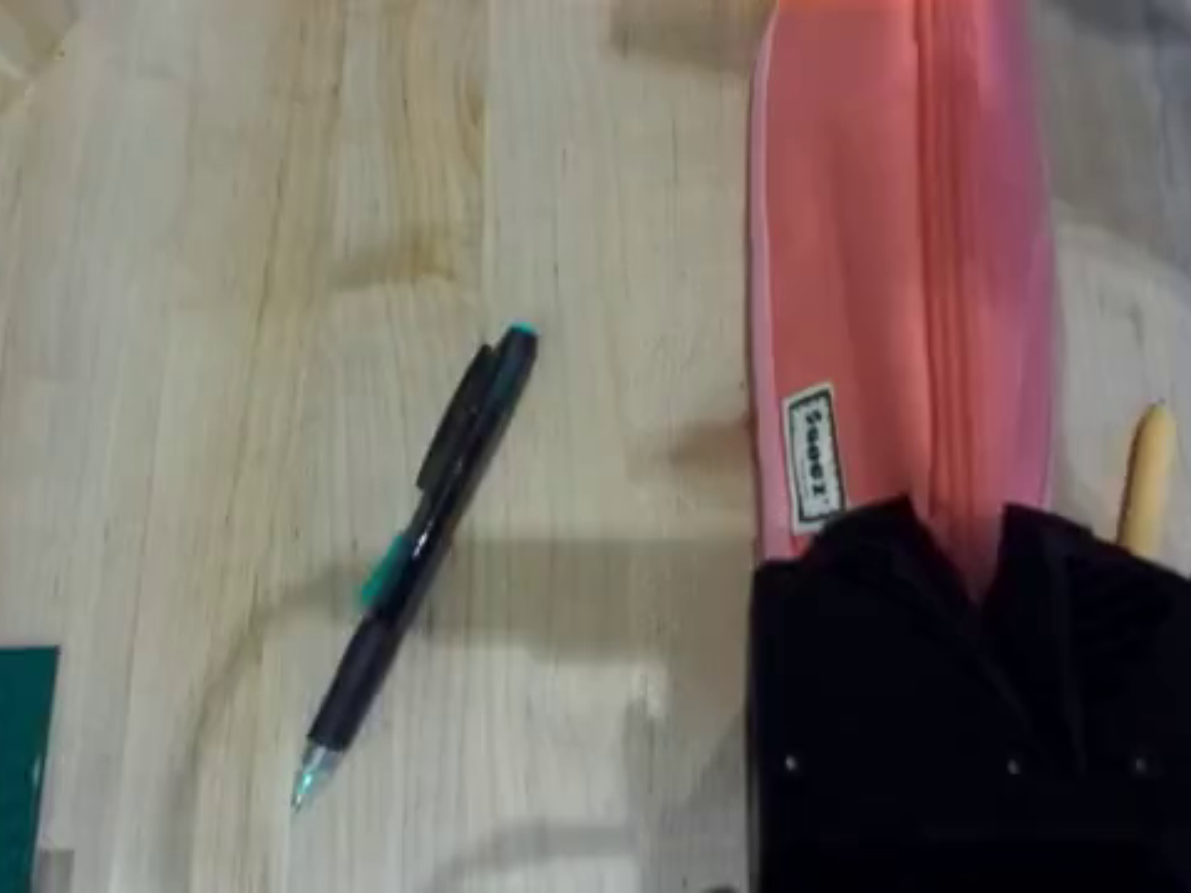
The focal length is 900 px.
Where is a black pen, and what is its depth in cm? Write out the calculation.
Location: (482, 405)
Opposite edges: (291, 803), (520, 329)
Span in pixels = sqrt((520 - 291)**2 + (803 - 329)**2) = 526 px
Actual span ~ 14.5 cm
Distance from the camera = focal length * actual span / span in pixels = 900 * 14.5 / 526 = 24.8 cm
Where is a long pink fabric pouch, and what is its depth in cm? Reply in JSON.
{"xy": [901, 236], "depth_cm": 20.0}
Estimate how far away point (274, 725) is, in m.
0.249
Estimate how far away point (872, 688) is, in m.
0.135
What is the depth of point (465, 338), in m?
0.277
